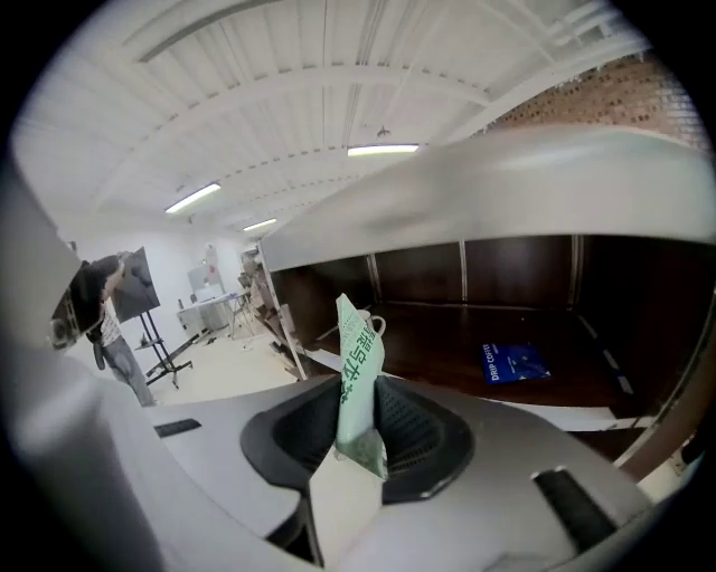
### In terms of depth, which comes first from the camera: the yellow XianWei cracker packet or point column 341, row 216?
Yellow XianWei cracker packet not visible.

### Tell me the distance between the camera and point column 458, row 213. Measure in inches.
4.2 inches.

### Ranking the blue packet and point column 392, row 148 by distance from the camera, which comes out farther?
Point column 392, row 148.

